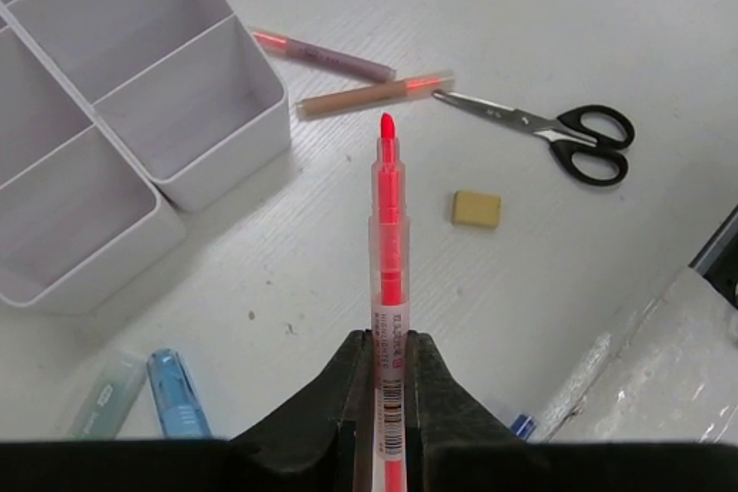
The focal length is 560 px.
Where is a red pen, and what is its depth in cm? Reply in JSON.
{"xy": [388, 225], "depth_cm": 13.0}
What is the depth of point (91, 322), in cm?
35.4
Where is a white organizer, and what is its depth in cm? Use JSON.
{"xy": [182, 117], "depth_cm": 35.0}
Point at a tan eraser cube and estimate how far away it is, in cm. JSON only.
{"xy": [474, 209], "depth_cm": 39.5}
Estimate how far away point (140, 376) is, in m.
0.352
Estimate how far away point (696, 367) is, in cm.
41.1
